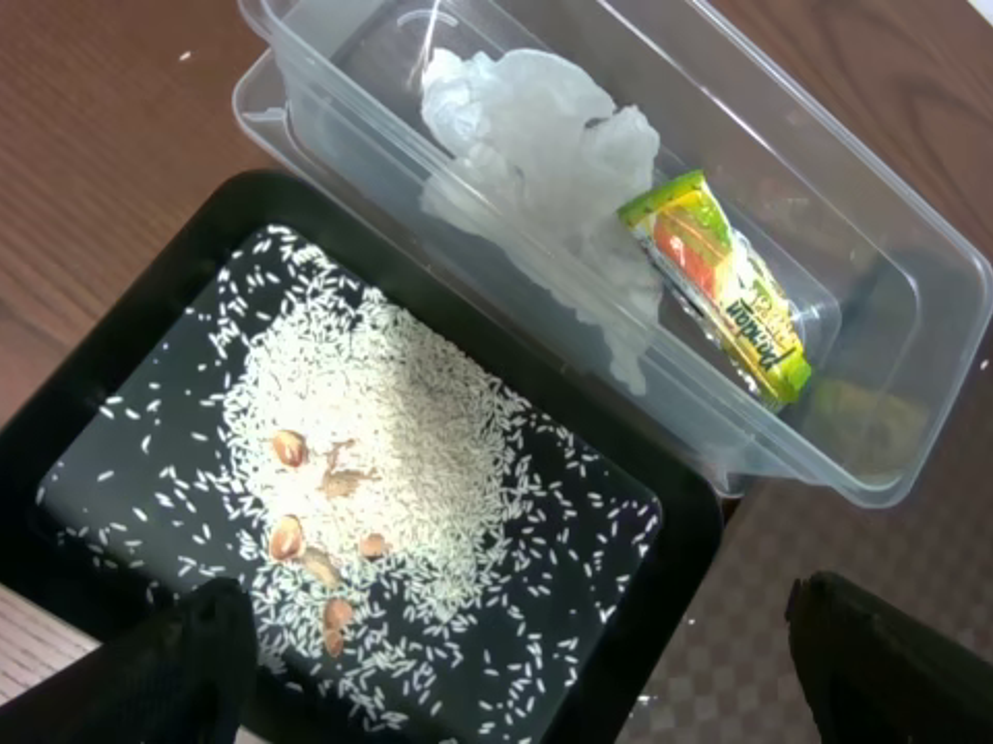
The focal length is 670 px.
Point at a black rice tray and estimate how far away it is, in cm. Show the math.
Position in the image: (267, 441)
Edge pixels: (88, 341), (631, 700)
Size in pixels = sqrt((631 - 88)^2 + (700 - 341)^2) = 651 px
Actual size ≈ 28.5 cm
Distance from the camera = focal length * actual size / size in pixels = 670 * 28.5 / 651 = 29.3 cm
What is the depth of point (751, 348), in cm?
36.2
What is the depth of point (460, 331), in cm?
33.0
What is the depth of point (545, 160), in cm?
32.3
